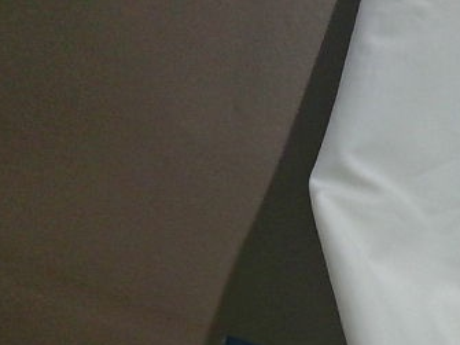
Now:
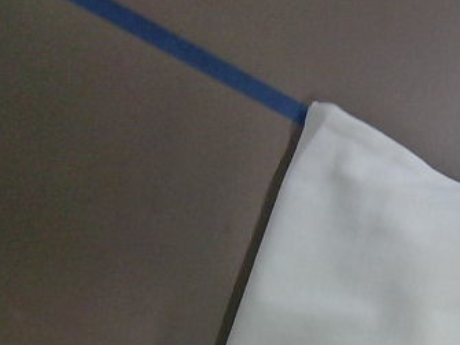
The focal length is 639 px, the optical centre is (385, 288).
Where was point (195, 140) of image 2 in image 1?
out of view
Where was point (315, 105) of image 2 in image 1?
out of view
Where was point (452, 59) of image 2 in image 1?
out of view
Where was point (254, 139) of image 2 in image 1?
out of view
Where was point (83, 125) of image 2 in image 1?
out of view
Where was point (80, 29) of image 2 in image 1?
out of view
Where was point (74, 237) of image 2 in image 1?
out of view
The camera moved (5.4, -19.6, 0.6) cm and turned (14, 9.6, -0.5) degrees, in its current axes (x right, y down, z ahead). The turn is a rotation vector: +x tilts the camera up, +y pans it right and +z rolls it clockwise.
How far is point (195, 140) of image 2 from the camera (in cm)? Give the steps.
Match in image 1: out of view, so can't triangulate
Depth ~ 29.6 cm
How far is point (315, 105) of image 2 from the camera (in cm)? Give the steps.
Match in image 1: out of view, so can't triangulate
Depth ~ 31.1 cm
